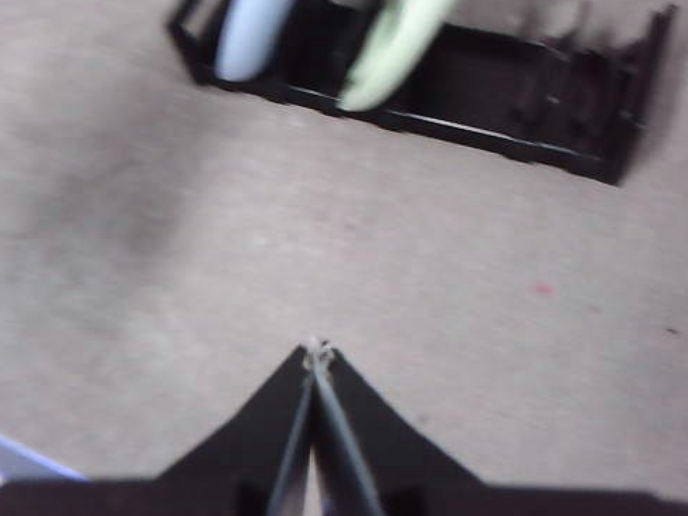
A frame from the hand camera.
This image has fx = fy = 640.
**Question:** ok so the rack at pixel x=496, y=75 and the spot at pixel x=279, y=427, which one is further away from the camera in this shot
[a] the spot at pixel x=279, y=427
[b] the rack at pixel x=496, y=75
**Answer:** [b]

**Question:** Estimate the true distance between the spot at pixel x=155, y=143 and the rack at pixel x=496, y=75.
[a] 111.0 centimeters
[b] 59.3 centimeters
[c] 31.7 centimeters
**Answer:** [c]

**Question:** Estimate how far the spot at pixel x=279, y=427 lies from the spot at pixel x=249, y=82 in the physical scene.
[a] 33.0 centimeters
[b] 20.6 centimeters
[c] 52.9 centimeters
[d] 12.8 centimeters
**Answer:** [c]

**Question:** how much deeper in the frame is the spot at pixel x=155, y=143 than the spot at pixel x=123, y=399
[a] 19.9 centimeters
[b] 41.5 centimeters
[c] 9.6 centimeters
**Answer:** [c]

